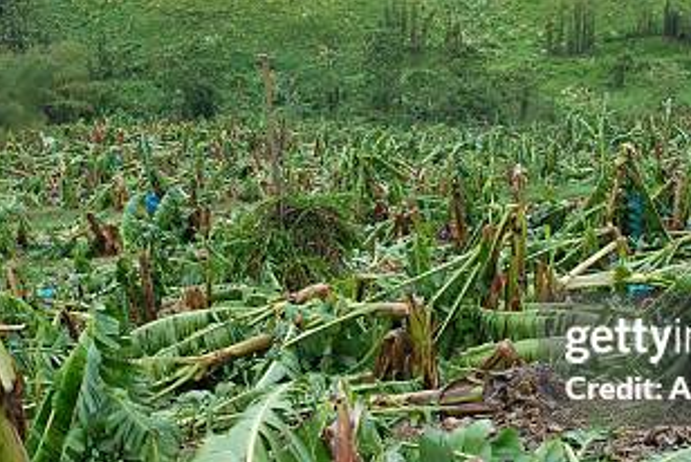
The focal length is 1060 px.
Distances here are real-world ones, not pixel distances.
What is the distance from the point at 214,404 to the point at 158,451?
1316 millimetres

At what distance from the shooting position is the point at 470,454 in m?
3.15

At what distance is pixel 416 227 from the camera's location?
22.9 ft

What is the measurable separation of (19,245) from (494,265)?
29.5 feet

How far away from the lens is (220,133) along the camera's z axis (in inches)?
878

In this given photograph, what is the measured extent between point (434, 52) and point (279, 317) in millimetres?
35929

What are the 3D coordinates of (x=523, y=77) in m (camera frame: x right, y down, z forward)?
(6.03, -5.19, 35.47)

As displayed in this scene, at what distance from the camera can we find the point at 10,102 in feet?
106

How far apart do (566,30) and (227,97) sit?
1480cm

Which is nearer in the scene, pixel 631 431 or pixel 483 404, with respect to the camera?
pixel 631 431

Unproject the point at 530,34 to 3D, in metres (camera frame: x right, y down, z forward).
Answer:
(7.52, -7.98, 42.58)

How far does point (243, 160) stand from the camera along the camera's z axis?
727 inches

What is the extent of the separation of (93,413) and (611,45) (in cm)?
3948

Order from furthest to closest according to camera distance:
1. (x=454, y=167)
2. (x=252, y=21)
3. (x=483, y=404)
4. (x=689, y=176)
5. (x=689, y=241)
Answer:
(x=252, y=21) > (x=454, y=167) > (x=689, y=176) > (x=689, y=241) > (x=483, y=404)

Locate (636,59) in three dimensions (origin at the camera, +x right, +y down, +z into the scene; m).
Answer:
(10.66, -6.30, 38.25)

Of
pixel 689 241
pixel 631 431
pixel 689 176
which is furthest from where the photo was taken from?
pixel 689 176

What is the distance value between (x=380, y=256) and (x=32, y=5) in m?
41.6

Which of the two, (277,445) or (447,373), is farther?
(447,373)

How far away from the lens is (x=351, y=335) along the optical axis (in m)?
4.99

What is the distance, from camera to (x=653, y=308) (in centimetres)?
425

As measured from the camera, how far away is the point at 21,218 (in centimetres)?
1350

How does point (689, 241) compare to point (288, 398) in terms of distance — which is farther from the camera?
point (689, 241)

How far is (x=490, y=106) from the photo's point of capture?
31920 mm
